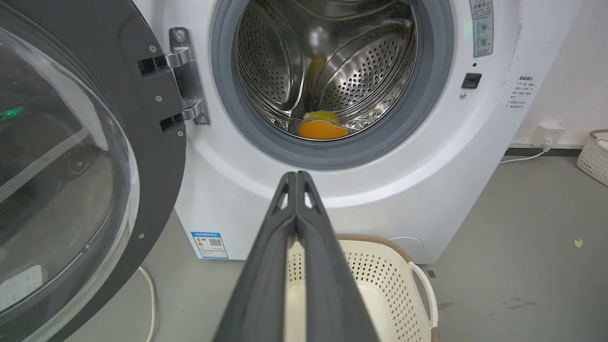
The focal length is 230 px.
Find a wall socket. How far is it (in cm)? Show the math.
Position in the image: (547, 129)
Endpoints: (541, 147), (552, 123)
Size in the image = sqrt((552 - 541)^2 + (147 - 123)^2) = 26 px
Real size ≈ 10.5 cm
Depth = focal length * real size / size in the image = 230 * 10.5 / 26 = 92.9 cm
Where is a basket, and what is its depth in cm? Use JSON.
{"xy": [383, 267], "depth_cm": 52.3}
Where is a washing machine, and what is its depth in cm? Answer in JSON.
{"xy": [161, 91], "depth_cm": 29.1}
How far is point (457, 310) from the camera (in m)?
0.52
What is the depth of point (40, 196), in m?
0.24
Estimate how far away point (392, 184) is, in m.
0.44
